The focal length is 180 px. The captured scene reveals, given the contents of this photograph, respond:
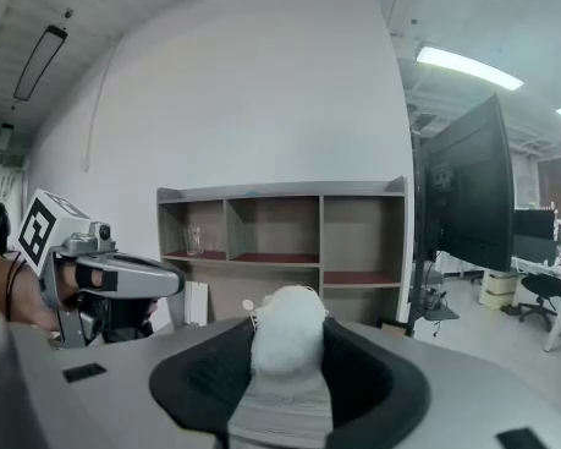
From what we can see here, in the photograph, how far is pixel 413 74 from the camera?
4.691 ft

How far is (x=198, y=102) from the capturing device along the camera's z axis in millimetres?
745

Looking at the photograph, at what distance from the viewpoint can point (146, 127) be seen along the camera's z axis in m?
0.827

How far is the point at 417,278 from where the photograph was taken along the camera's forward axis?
0.926 m

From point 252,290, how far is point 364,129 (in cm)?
78.3

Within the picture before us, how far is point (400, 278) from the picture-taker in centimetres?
49.5

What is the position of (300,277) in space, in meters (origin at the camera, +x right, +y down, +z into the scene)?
(0.075, 0.206, 0.697)

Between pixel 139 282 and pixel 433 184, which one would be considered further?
pixel 433 184

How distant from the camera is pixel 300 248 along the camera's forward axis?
2.254ft

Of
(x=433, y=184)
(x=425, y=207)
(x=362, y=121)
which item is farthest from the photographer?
(x=425, y=207)

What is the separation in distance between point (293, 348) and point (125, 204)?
120.7 cm

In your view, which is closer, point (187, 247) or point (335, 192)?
point (335, 192)

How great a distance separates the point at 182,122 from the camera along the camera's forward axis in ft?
2.522

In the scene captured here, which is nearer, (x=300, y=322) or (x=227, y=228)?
(x=300, y=322)

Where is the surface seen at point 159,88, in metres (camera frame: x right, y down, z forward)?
(-0.683, -0.750, 0.802)

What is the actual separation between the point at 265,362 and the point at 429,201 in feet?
3.995

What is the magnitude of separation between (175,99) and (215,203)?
1.985ft

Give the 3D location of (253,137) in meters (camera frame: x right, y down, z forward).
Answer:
(-0.110, -0.345, 0.697)

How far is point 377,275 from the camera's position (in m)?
0.579

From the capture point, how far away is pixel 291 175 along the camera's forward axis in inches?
26.53

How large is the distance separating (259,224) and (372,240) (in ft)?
1.416

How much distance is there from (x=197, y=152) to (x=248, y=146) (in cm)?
24.5

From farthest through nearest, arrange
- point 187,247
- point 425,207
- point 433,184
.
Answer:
point 425,207, point 433,184, point 187,247
